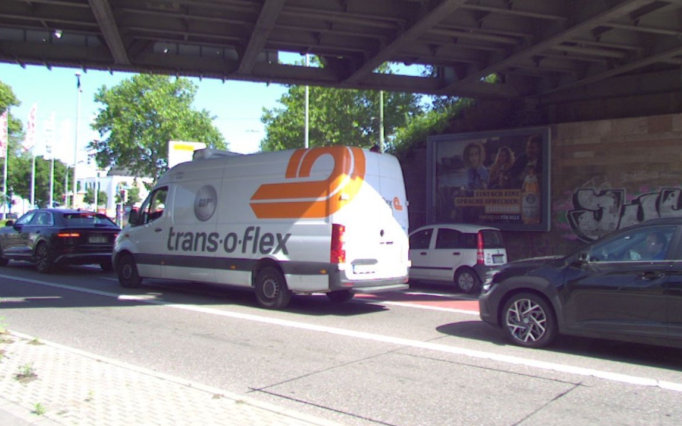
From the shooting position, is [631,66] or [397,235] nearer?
[397,235]

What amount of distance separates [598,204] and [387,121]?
18441 millimetres

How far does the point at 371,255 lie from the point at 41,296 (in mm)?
6322

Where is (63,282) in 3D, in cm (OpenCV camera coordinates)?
(-635, 154, 1391)

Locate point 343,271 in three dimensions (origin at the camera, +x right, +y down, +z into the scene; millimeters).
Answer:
(46, 836, 8881)

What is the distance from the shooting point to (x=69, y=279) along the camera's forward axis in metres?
14.5

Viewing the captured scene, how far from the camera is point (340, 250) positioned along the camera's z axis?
8.87 metres

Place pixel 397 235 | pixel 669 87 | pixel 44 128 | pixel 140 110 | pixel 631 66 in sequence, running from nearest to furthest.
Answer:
pixel 397 235
pixel 631 66
pixel 669 87
pixel 140 110
pixel 44 128

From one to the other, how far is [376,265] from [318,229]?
1.10 metres

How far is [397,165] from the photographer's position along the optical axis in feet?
33.1

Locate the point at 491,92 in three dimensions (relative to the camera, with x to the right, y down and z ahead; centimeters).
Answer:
(453, -352, 1755)

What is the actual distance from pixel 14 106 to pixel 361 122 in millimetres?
59459

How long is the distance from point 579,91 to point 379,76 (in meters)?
5.90

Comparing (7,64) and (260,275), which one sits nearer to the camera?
(260,275)

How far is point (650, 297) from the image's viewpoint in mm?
6024

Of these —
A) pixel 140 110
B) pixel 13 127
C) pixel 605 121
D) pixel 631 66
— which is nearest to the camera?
pixel 631 66

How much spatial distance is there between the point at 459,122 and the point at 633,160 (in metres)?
5.19

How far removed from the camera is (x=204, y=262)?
10764 millimetres

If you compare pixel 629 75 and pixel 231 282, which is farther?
pixel 629 75

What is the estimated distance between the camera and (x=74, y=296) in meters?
11.3

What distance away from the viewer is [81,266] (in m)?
15.8

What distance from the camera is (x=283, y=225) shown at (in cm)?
957

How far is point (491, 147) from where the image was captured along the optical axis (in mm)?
17105
